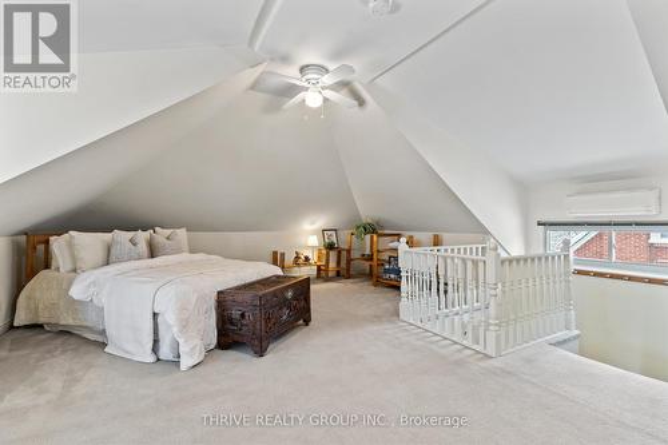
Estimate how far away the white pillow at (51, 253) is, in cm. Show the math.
Opposite edges: (53, 235), (54, 270)
Real size ≈ 36.9 cm
Apparent size = √((54 − 53)² + (270 − 235)²) = 35 px
Focal length ≈ 320 px
Distance = focal length × real size ÷ apparent size = 320 × 36.9 ÷ 35 = 337.4 cm
